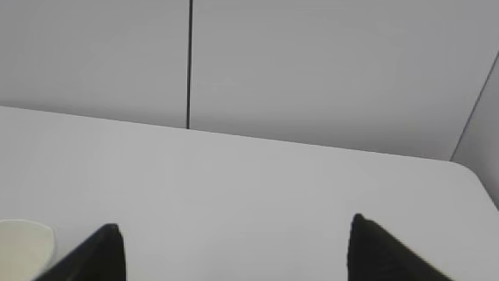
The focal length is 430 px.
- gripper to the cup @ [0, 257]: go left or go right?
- Should be left.
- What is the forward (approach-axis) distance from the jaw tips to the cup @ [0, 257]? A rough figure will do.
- About 16 cm along the axis.
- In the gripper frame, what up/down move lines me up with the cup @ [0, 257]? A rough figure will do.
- It's 12 cm down in the gripper's frame.
